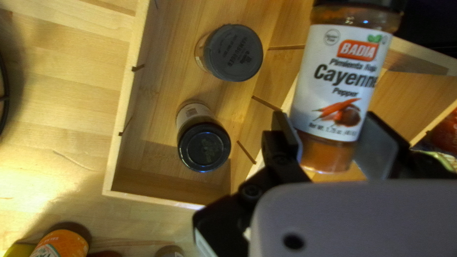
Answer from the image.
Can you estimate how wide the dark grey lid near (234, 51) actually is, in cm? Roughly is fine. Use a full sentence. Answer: The dark grey lid near (234, 51) is approximately 4 centimeters in width.
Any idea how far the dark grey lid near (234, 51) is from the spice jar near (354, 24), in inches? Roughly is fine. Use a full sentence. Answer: Taking depth into account, the dark grey lid near (234, 51) and the spice jar near (354, 24) are 3 inches apart.
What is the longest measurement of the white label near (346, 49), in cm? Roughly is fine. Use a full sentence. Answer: Judging from the image, the white label near (346, 49) is about 6 centimeters long.
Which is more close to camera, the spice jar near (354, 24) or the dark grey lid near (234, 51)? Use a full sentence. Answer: Out of the spice jar near (354, 24) and the dark grey lid near (234, 51), closest to the camera is the spice jar.
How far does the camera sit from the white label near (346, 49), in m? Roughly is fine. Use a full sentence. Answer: The distance between the lens and the white label near (346, 49) is 0.12 meters.
